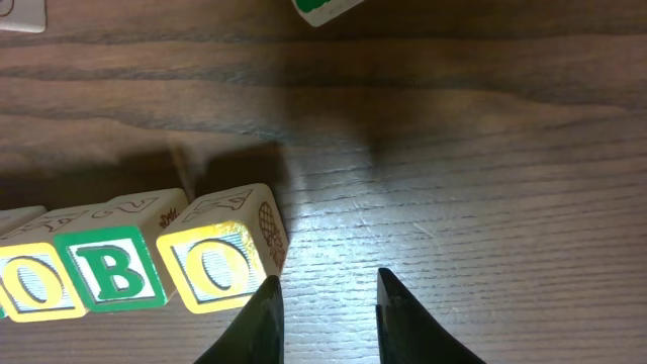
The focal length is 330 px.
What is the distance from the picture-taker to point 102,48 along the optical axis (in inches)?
4.28

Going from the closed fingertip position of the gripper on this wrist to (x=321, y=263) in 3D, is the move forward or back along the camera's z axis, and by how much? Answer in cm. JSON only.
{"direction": "forward", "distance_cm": 3.6}

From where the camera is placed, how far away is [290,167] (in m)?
0.118

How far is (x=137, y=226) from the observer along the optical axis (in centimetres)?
9.7

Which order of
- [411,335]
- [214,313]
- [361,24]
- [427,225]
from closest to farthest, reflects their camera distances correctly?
[411,335]
[361,24]
[427,225]
[214,313]

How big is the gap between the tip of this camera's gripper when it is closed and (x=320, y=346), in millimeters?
65

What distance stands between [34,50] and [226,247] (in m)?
0.096

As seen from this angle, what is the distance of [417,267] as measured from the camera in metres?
0.128

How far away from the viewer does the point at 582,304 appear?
0.128m

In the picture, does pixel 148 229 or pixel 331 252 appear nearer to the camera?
pixel 148 229

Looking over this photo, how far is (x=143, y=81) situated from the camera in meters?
0.112

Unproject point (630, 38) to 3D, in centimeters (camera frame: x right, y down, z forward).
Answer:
(9.2, -4.2, 9.6)

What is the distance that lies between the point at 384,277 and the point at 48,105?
0.130 meters

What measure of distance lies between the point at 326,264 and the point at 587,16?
11.7 cm

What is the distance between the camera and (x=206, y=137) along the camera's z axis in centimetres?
11.7

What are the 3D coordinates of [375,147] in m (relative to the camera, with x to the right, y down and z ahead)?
(0.019, -0.011, 0.113)

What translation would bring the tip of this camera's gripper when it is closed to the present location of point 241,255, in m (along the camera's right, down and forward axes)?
(-0.023, -0.013, 0.003)

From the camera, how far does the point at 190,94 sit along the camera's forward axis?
0.112 m

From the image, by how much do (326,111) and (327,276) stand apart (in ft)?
0.217

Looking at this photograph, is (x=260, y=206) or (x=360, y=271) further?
(x=360, y=271)

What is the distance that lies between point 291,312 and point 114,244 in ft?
0.247

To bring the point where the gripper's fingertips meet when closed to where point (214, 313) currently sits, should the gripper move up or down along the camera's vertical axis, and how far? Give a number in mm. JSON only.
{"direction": "down", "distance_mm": 24}

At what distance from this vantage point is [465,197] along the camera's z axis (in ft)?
0.384

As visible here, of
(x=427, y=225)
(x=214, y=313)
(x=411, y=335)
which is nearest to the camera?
(x=411, y=335)

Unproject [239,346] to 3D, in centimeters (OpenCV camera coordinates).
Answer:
(-1.5, 3.1, 6.0)

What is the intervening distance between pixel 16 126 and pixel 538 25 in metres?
0.182

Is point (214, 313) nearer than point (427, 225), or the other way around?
point (427, 225)
